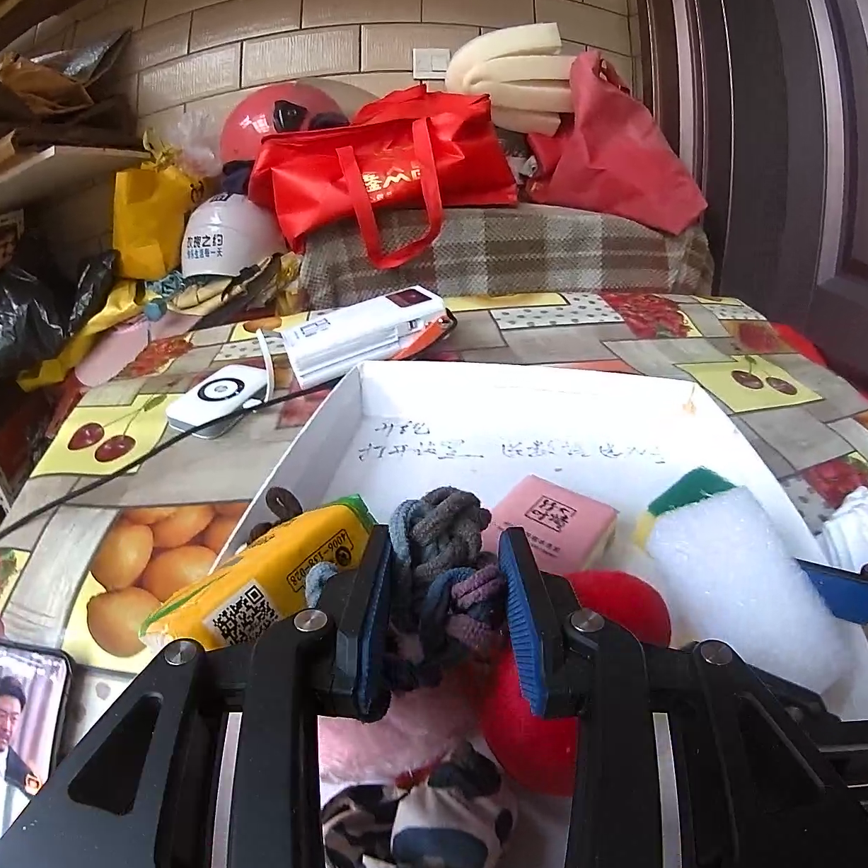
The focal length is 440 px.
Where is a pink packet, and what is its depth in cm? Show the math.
Location: (554, 518)
Edge pixels: (494, 506), (605, 547)
Size in the image = √((605 − 494)² + (547 − 506)²) = 118 px
Real size ≈ 5.1 cm
Depth = focal length × real size ÷ size in the image = 440 × 5.1 ÷ 118 = 19.0 cm
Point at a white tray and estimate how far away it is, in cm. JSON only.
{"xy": [719, 413], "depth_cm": 22.8}
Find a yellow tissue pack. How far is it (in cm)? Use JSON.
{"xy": [267, 582], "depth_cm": 9.9}
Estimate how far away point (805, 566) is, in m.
0.12
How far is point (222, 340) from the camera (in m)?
0.46
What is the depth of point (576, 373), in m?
0.28
